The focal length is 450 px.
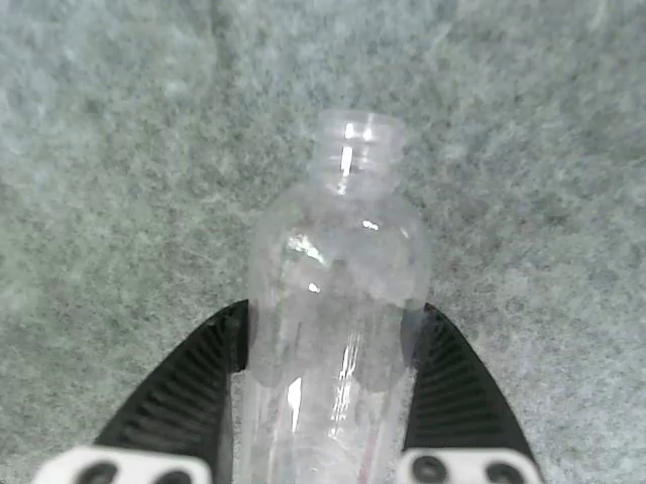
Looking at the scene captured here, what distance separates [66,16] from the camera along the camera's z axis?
0.335 ft

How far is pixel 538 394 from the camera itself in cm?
14.4

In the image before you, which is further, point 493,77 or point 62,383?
point 62,383

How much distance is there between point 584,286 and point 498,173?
43 millimetres

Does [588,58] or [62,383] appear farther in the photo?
[62,383]

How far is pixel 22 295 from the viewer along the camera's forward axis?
0.133m

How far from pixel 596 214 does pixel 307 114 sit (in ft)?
0.257

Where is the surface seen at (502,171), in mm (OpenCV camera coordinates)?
(42, -18, 114)

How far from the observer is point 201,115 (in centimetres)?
11.0

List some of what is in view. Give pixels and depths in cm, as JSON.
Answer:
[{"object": "uncapped bottle", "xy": [338, 262], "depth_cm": 11.7}]

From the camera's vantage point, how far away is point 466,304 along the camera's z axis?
13.1 cm

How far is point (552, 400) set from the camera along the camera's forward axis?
14.5 centimetres

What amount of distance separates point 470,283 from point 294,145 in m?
0.062

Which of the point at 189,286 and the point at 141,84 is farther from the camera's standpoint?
the point at 189,286

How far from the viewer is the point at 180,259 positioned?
12.8 cm

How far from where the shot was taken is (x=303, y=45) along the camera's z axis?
103 millimetres

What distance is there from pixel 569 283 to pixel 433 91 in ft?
0.219

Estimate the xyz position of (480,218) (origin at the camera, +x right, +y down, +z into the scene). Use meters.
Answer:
(0.039, -0.006, 0.120)
